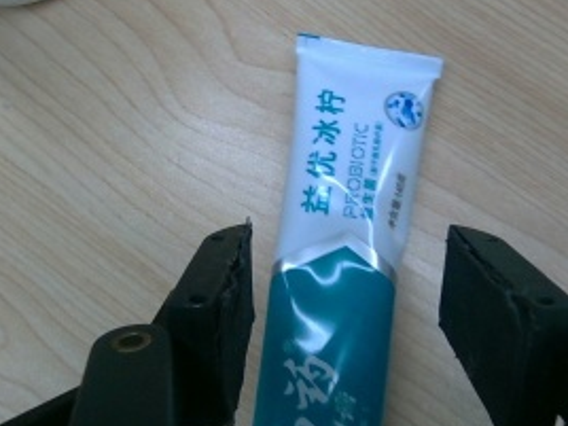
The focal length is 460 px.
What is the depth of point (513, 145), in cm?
14.5
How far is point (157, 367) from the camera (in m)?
0.061
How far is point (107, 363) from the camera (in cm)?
6.2
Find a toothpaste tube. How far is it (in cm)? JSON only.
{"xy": [342, 272], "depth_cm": 12.1}
